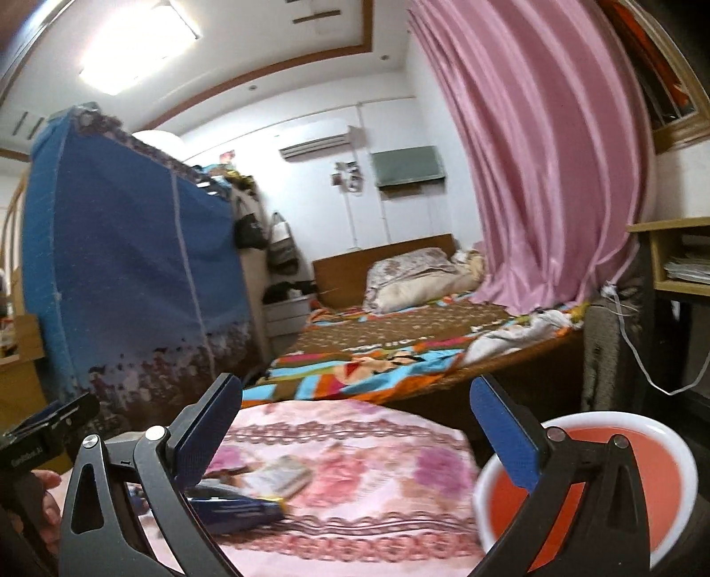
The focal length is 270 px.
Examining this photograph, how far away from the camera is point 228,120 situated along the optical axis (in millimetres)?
2666

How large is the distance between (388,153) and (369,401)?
2.59 meters

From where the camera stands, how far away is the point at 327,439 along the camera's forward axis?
0.31 metres

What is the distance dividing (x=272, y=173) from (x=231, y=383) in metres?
3.06

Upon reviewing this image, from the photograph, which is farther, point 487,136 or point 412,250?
point 412,250

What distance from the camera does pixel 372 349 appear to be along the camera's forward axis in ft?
3.71

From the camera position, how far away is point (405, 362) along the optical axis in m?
0.89

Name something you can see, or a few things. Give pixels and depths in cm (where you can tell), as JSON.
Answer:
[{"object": "dark blue wrapper", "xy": [238, 511], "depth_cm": 16.3}, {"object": "trash bin", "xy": [657, 465]}, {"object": "flat printed packet", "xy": [284, 477], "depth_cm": 24.1}]

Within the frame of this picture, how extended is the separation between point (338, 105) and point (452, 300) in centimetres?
249.0

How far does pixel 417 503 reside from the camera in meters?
0.18

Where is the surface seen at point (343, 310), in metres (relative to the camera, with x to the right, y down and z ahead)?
(-0.084, 0.131, 2.564)

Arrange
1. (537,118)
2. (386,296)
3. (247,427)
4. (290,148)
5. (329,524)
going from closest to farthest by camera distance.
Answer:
(329,524) → (247,427) → (537,118) → (386,296) → (290,148)

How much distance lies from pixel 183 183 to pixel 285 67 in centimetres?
212.6

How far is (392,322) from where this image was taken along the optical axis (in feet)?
5.41

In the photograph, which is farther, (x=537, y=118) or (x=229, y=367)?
(x=229, y=367)

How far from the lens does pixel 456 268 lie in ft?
6.93

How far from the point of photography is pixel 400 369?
0.74m

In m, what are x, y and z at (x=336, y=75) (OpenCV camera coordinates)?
(-0.187, -2.658, 2.487)
